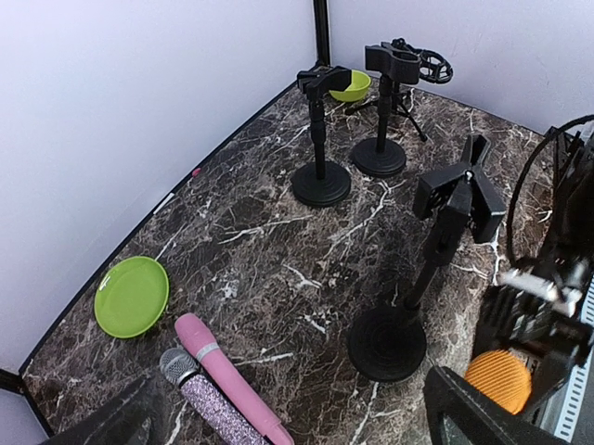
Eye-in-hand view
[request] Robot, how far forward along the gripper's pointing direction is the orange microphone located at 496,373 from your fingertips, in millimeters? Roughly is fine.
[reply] 46 millimeters
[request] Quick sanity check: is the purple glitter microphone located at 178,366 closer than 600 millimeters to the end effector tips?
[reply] Yes
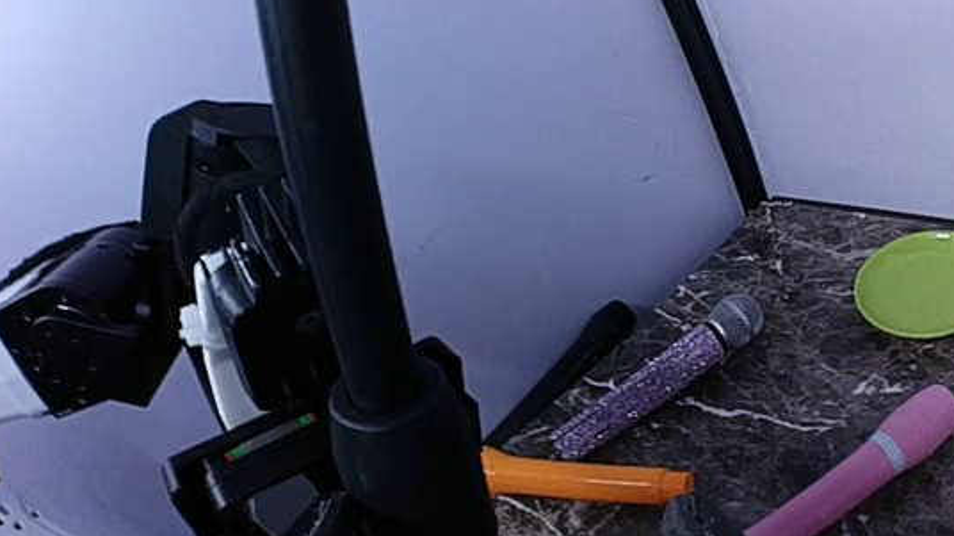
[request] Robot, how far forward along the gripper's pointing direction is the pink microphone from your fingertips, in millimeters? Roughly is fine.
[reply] 187 millimeters
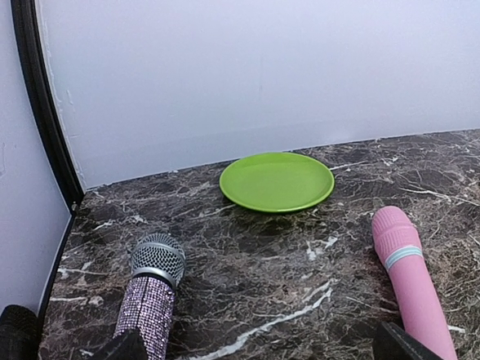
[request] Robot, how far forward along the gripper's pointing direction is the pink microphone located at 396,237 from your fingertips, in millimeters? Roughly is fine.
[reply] 133 millimeters
